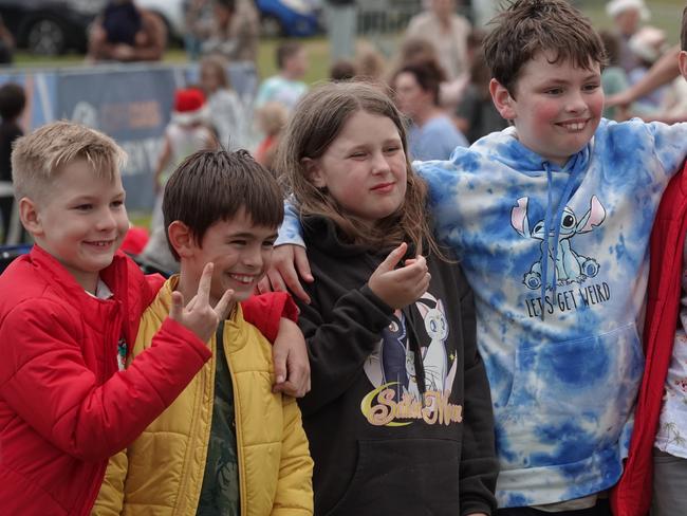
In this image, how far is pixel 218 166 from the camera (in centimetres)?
282

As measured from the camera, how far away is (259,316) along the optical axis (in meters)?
2.92

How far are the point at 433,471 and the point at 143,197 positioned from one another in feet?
35.8

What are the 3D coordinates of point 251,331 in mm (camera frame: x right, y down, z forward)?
(-244, 194, 2885)

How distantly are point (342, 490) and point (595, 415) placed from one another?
775 mm

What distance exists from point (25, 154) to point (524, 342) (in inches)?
58.0

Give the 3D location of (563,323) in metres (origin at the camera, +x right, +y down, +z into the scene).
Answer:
(0.63, 0.19, 3.13)

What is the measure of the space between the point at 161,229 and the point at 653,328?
3.08 m

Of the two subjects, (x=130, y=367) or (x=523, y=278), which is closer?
(x=130, y=367)

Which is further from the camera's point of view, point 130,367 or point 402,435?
point 402,435

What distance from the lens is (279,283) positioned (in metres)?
3.04

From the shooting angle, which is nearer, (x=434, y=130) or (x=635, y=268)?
(x=635, y=268)

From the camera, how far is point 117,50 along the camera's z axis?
17.4m

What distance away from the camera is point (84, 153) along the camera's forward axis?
8.66ft

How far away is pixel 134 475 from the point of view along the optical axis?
2.67 meters

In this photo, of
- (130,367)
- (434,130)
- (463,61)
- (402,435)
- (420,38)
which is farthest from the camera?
(463,61)

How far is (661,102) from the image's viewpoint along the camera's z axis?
11859 millimetres

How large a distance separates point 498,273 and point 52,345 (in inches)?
52.7

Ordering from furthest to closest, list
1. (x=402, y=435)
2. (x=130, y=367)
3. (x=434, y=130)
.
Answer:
1. (x=434, y=130)
2. (x=402, y=435)
3. (x=130, y=367)

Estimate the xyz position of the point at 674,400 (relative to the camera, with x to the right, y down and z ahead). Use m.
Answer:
(0.96, 0.41, 3.17)

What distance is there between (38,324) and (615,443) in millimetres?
1705

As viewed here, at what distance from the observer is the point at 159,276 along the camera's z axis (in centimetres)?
297

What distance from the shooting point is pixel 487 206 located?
3.20 m
